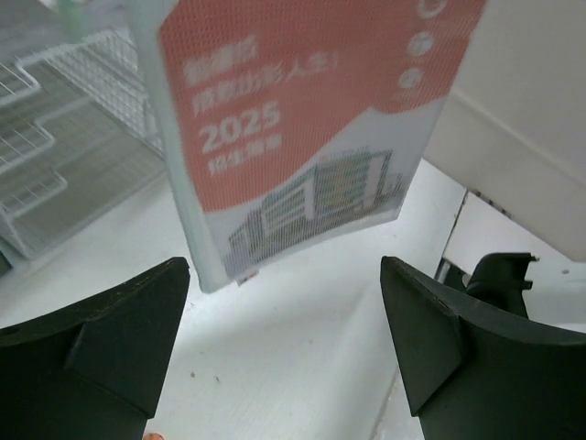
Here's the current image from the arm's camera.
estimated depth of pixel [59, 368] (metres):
0.070
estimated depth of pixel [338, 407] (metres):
0.408
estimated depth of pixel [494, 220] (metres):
0.672
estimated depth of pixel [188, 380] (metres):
0.376
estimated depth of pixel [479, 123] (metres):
0.616
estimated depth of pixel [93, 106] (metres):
0.528
